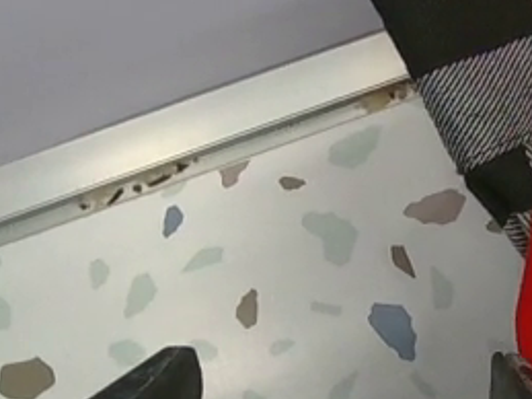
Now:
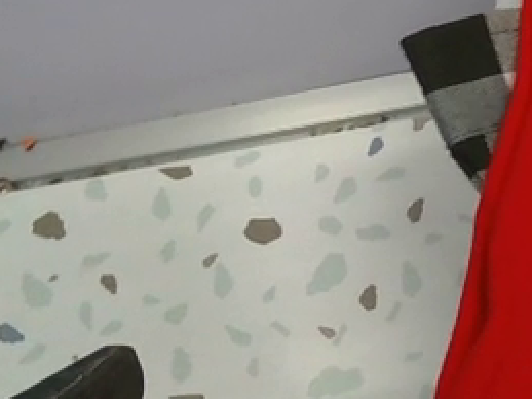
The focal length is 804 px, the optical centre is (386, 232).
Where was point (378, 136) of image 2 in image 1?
[174, 205]
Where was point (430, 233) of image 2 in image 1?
[275, 340]
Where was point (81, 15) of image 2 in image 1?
out of view
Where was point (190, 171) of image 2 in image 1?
out of view
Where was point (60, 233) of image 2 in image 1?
out of view
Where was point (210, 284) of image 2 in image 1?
out of view
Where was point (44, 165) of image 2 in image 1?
out of view
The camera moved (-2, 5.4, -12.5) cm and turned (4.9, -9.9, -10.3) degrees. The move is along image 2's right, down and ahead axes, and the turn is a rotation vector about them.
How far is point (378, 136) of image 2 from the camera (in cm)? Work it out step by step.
Match in image 1: (174, 205)
Lens distortion: small
Without the rotation = (174, 205) rotated by (-4.9, 9.9, 10.3) degrees = (319, 249)
Parallax in y = 249 - 136 = 113 px
Pixels from centre = 249 - 232 = 17 px
Depth = (focal length · move down - pixels from centre · move ahead) / parallax = (804 · 5.4 - 17 · (-12.5)) / 113 = (4341.6 - (-212.5)) / 113 = 4554.1 / 113 = 40.3 cm
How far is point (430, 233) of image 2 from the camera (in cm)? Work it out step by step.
Match in image 1: (275, 340)
Lens distortion: small
Without the rotation = (275, 340) rotated by (-4.9, 9.9, 10.3) degrees = (390, 400)
Parallax in y = 400 - 233 = 167 px
Pixels from centre = 400 - 232 = 168 px
Depth = (focal length · move down - pixels from centre · move ahead) / parallax = (804 · 5.4 - 168 · (-12.5)) / 167 = (4341.6 - (-2100)) / 167 = 6441.6 / 167 = 38.6 cm
